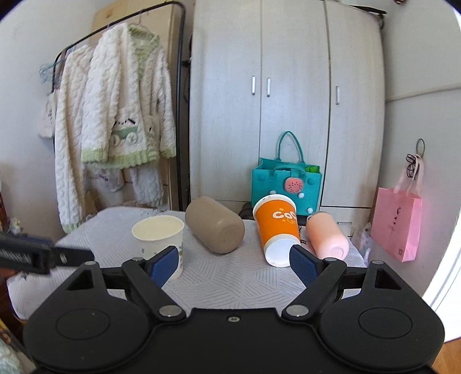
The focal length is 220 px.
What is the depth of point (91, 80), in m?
0.56
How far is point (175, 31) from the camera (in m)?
0.95
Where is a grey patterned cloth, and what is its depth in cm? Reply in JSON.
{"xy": [237, 279], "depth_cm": 29.9}
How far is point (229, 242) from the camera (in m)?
0.35
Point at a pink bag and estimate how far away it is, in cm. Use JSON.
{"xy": [396, 226], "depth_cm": 70.2}
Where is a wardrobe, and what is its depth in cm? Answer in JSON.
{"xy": [274, 66], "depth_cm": 86.9}
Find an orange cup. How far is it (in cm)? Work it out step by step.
Position in the image: (274, 213)
Edge pixels: (259, 233), (298, 228)
Span in pixels = sqrt((298 - 259)^2 + (233 - 228)^2) = 39 px
Actual span ≈ 6.6 cm
Depth = focal length * actual span / span in pixels = 220 * 6.6 / 39 = 37.2 cm
